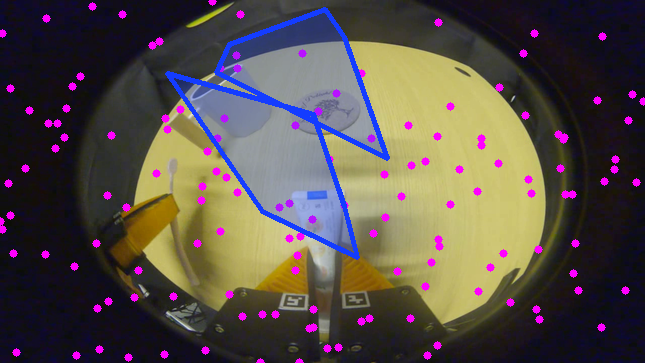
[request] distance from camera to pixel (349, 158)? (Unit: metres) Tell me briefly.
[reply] Approximately 0.175 m.
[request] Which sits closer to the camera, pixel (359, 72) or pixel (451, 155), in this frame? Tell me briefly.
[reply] That would be pixel (451, 155).
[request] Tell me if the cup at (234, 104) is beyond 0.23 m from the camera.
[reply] Nope
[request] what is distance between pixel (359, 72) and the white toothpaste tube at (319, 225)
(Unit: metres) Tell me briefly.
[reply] Straight line: 0.306 m.
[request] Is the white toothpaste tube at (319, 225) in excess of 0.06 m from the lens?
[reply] Yep
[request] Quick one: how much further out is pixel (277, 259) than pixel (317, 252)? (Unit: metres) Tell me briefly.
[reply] Looks like 0.027 m.
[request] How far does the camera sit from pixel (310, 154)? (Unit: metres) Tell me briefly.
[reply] 0.184 m, roughly.
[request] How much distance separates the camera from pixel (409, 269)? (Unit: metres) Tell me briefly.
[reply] That's 0.128 m.
